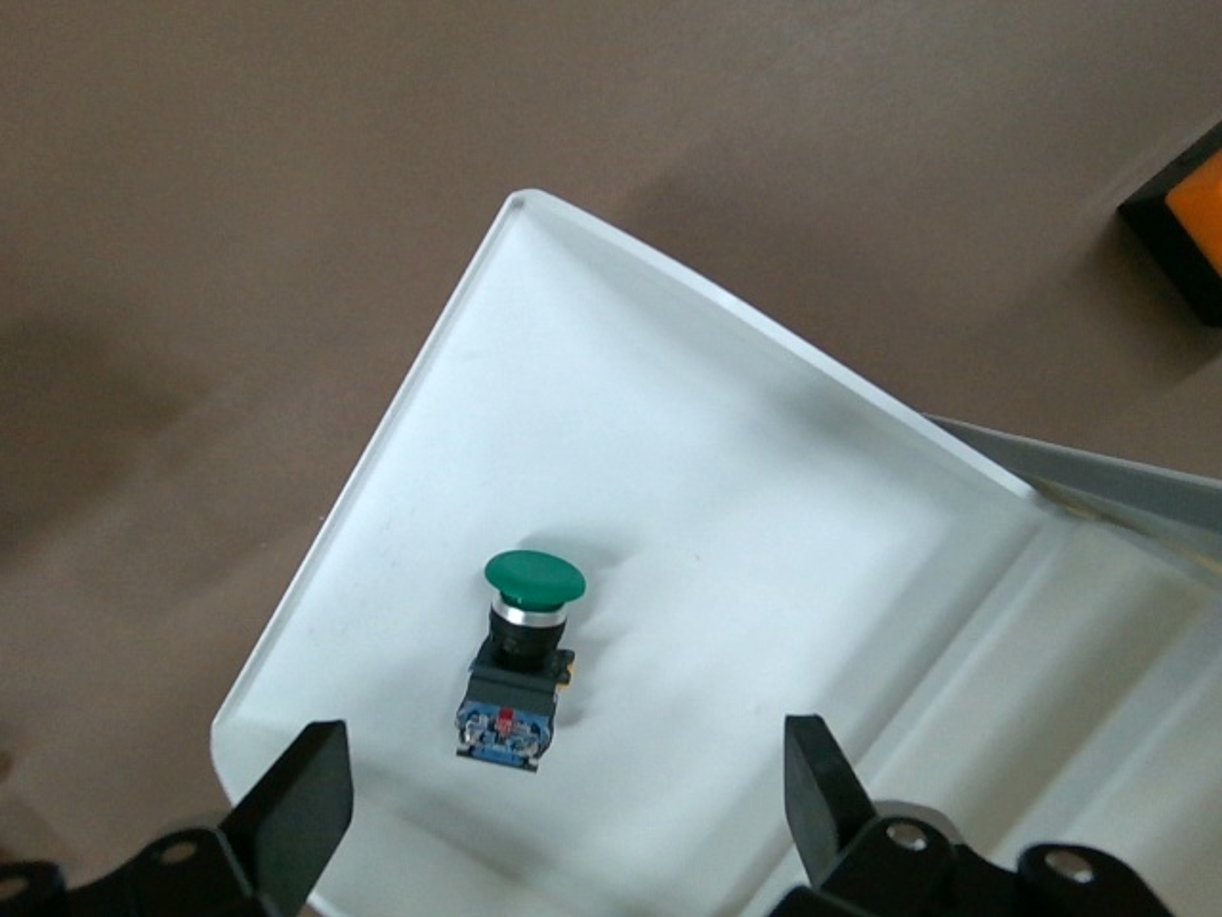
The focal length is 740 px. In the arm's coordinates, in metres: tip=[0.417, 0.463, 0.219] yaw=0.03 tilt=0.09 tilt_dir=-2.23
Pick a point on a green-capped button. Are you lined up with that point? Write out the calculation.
Green-capped button: at (531, 581)
Spot straight below the gripper: (605, 544)
Offset right in the picture ≈ -0.026 m
Offset up in the picture ≈ -0.005 m
Picture right, in the arm's axes = (cos(yaw), sin(yaw)) = (cos(0.03), sin(0.03)) = (1.000, 0.030)
Picture up, in the arm's axes = (-sin(yaw), cos(yaw)) = (-0.030, 1.000)
Move = offset right × picture right + offset up × picture up = -0.026 × (1.000, 0.030) + (-0.005) × (-0.030, 1.000) = (-0.026, -0.006) m
New position = tip + move = (0.417, 0.463) + (-0.026, -0.006) = (0.391, 0.457) m
Distance to move = √((-0.026)² + (-0.006)²) = 0.027 m
Lined up (within 0.02 m)? 0.027 ≥ 0.02, so no
